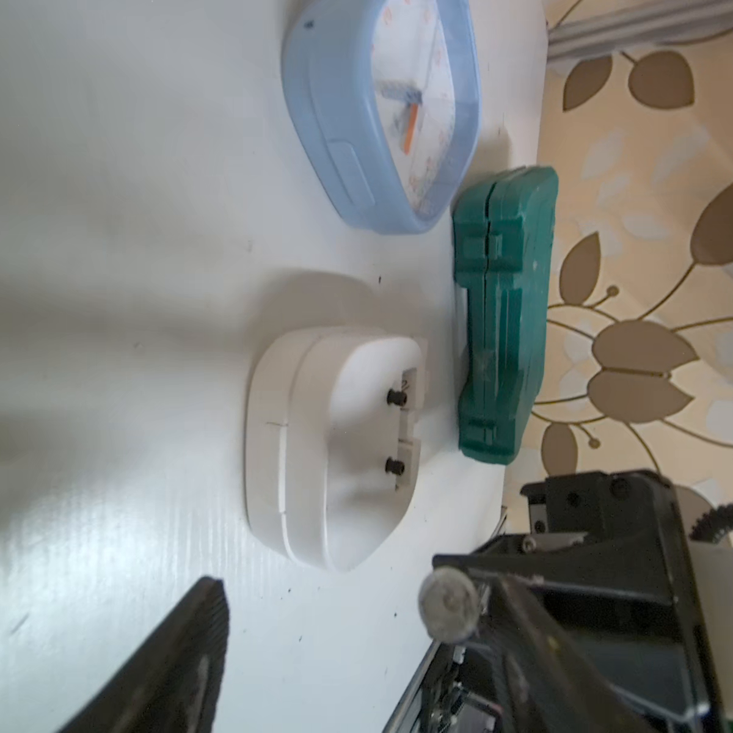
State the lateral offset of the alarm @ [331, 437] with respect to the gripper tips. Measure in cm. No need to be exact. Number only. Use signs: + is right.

-1

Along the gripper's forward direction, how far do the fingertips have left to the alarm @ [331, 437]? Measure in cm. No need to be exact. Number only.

5

